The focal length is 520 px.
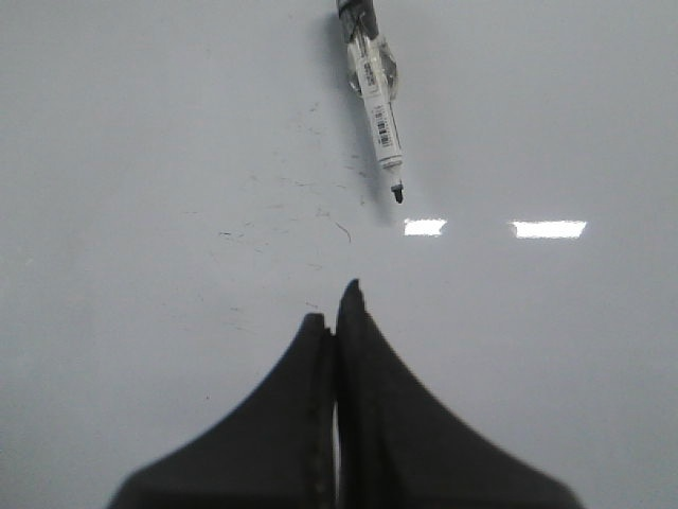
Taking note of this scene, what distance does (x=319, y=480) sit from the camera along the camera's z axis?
0.207ft

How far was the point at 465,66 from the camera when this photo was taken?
1.047 ft

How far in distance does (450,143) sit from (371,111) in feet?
0.184

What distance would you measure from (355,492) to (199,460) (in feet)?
0.105

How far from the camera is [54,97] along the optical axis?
0.329 metres

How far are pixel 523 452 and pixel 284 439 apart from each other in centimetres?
28.4

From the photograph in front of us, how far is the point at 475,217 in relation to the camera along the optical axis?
314 millimetres

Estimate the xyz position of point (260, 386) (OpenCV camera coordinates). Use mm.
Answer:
(-14, 27, 89)

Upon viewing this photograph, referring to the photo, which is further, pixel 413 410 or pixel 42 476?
pixel 42 476

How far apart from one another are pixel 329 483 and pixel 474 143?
271 mm

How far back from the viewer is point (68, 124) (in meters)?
0.328

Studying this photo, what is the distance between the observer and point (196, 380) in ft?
1.037

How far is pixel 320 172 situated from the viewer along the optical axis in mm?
319

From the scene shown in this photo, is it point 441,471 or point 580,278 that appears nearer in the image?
point 441,471

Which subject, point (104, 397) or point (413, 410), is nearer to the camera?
point (413, 410)

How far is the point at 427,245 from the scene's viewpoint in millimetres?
314

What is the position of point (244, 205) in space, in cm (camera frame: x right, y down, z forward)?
(-5.9, -1.6, 32.0)

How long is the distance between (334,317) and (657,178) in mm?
210

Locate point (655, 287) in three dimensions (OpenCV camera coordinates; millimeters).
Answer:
(186, 34, 309)

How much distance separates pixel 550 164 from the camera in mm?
313

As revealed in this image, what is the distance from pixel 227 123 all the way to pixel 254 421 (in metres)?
0.272
